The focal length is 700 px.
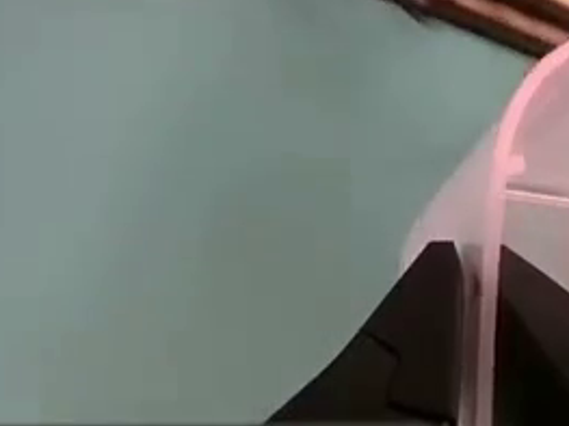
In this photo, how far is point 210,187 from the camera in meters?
0.508

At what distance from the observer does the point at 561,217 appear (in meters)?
0.161

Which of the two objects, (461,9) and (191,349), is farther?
(461,9)

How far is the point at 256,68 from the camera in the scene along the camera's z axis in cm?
55.2

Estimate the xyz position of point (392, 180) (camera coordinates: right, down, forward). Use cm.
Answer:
(8.5, -2.5, 54.5)

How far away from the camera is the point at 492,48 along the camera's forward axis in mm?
620

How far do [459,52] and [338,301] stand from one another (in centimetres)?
26.0

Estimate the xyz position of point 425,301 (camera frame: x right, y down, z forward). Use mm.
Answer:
(17, 11, 83)

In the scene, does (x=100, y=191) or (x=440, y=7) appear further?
(x=440, y=7)

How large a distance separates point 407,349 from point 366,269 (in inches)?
17.57

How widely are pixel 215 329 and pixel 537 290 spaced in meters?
0.402

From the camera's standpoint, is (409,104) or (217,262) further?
(409,104)

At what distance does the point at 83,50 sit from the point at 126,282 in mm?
170

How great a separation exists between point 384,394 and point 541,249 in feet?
0.359

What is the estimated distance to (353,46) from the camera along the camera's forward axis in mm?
582

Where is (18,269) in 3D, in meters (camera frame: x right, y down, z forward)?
(-0.155, 0.033, 0.459)

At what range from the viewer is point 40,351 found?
44.5 cm

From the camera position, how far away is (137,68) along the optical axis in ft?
1.729

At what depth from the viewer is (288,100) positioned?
54.9 centimetres

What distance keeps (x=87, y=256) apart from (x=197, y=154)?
10.0cm

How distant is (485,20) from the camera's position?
24.37 inches
